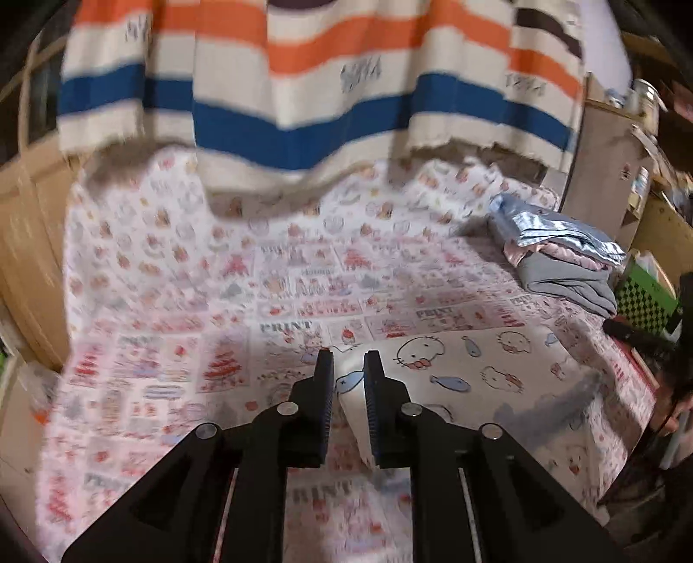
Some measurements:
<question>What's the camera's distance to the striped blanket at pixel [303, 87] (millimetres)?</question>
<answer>256 millimeters</answer>
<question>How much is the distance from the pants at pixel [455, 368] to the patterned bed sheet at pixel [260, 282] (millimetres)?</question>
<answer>242 millimeters</answer>
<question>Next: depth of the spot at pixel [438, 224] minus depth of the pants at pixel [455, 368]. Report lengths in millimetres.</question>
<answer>297 millimeters</answer>
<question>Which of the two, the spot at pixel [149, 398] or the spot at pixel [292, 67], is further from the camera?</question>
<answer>The spot at pixel [292, 67]</answer>
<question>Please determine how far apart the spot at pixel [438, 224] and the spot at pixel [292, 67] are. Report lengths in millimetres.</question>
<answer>392 millimeters</answer>
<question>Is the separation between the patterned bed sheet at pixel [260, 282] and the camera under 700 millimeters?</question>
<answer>Yes</answer>
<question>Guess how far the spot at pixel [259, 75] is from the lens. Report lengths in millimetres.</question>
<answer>219 millimeters</answer>
